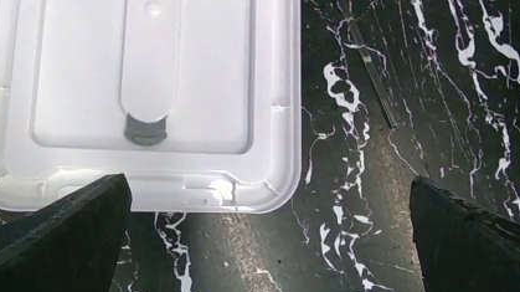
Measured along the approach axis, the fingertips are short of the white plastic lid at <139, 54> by 18.0 centimetres.
